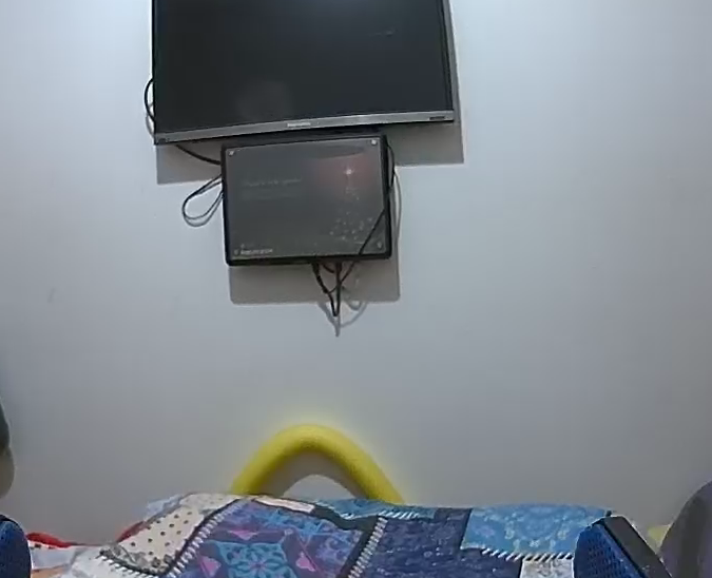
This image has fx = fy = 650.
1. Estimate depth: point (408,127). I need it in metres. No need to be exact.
1.55 metres
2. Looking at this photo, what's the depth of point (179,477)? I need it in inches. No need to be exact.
65 inches
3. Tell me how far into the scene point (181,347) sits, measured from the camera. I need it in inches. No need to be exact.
64 inches
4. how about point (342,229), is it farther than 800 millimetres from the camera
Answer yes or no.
yes
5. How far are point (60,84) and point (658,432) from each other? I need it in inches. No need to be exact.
73 inches
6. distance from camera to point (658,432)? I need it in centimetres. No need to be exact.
153 centimetres
